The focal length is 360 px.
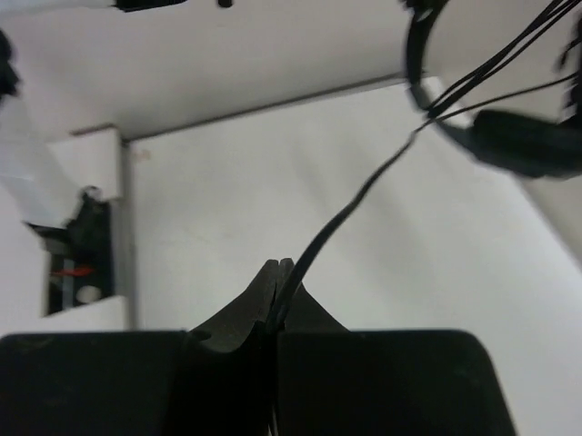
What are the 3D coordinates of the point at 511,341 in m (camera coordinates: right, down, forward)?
(0.323, 0.179, 0.524)

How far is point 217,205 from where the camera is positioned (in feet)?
2.166

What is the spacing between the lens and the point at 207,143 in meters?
0.738

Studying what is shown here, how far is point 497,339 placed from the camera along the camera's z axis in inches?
20.75

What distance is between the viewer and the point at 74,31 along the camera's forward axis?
62.2 centimetres

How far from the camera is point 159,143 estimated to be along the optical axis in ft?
2.431

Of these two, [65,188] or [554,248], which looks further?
[554,248]

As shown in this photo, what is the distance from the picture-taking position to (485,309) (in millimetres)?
551

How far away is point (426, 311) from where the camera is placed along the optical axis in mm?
552

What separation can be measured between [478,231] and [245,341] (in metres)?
0.647

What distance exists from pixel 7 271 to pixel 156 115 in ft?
1.409

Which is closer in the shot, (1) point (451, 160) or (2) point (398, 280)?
(2) point (398, 280)

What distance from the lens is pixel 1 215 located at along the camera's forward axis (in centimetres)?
65.3

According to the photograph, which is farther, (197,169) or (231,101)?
(231,101)

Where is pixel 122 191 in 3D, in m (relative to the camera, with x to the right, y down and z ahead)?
(-0.326, -0.056, 0.683)

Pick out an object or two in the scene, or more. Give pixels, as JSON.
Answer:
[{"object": "cable", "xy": [356, 205]}, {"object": "headphones", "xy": [509, 141]}]

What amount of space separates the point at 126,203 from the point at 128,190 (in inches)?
1.16

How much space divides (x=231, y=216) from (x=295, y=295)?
556 mm
